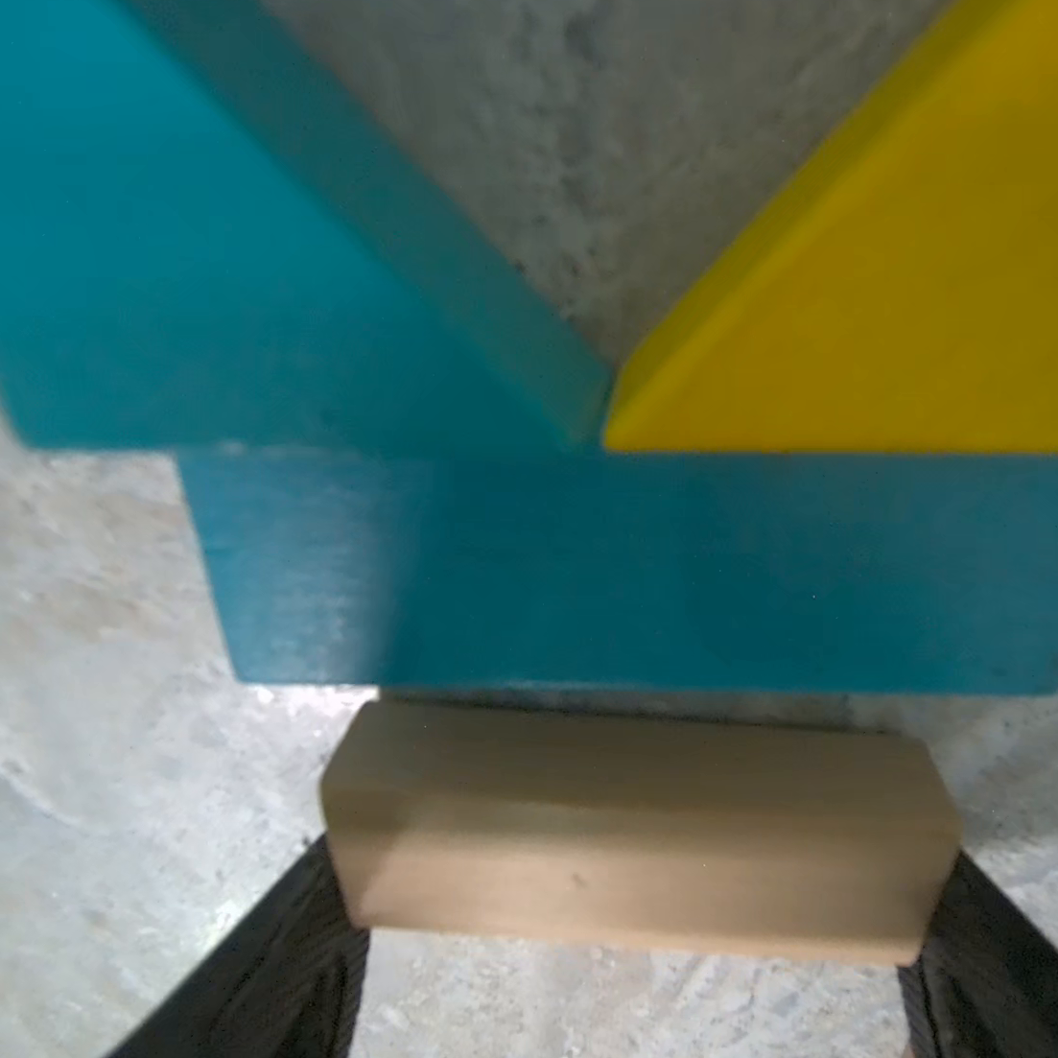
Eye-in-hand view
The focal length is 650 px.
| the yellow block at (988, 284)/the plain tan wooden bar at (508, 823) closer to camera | the yellow block |
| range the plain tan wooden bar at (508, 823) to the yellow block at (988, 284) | 0.067 m |
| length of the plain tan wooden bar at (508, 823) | 0.071 m |
